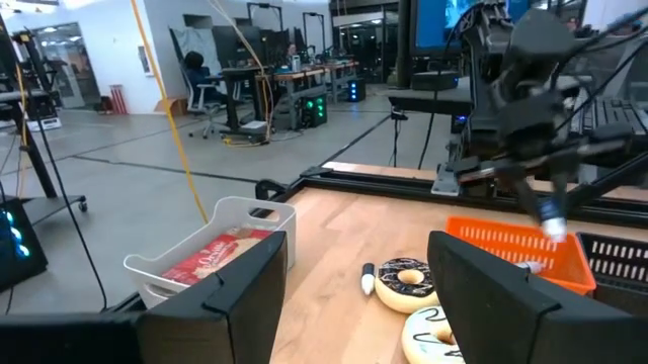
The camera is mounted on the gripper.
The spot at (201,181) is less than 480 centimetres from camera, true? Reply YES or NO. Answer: YES
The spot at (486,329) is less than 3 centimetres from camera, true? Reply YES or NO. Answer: NO
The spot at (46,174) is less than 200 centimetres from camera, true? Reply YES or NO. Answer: NO
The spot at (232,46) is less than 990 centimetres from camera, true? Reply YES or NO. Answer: YES
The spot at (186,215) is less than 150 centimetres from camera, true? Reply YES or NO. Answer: NO
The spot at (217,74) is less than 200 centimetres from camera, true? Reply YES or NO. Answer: NO
